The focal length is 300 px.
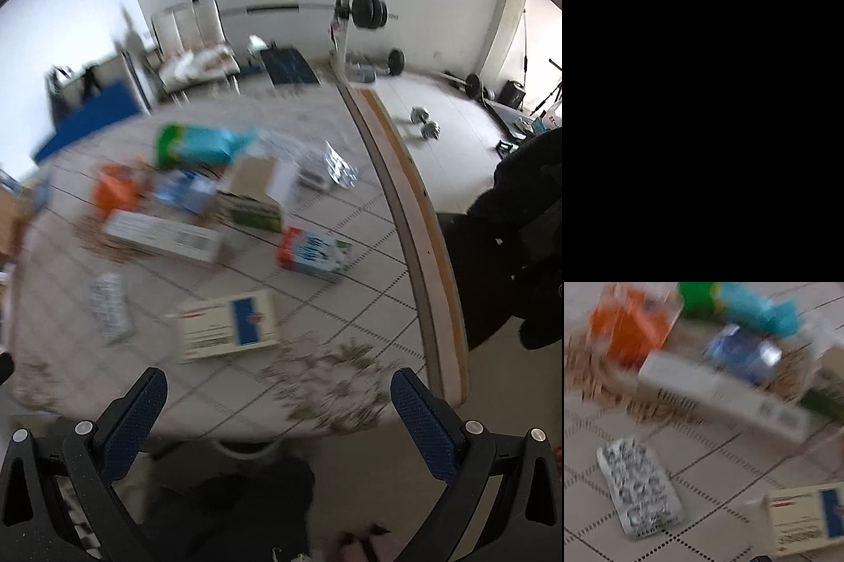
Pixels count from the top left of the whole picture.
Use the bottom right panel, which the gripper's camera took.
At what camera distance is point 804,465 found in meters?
0.399

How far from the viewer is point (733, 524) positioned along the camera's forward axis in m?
0.342

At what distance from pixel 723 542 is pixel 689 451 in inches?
4.73

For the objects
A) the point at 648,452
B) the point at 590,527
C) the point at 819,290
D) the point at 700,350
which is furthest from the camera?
the point at 819,290

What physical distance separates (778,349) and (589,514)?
39.4 cm

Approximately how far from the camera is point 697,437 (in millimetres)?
389

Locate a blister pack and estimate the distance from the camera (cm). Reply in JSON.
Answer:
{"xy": [640, 488], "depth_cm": 34.1}

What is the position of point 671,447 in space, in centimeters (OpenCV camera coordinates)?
(-4.0, 3.2, 37.5)

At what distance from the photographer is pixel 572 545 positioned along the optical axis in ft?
0.961

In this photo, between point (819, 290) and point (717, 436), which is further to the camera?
point (819, 290)

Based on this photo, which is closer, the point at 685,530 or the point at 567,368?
the point at 685,530

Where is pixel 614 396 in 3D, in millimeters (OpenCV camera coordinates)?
(-121, -36, 398)

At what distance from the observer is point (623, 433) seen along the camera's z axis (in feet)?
1.223

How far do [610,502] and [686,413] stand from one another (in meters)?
0.156

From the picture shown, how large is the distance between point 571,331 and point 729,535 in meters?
0.396

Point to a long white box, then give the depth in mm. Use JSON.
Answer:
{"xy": [721, 394], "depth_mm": 400}

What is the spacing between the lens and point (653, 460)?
0.362 meters

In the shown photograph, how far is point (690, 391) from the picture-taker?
0.393 m

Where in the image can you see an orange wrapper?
[628, 326]

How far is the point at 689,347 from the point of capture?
1.526ft
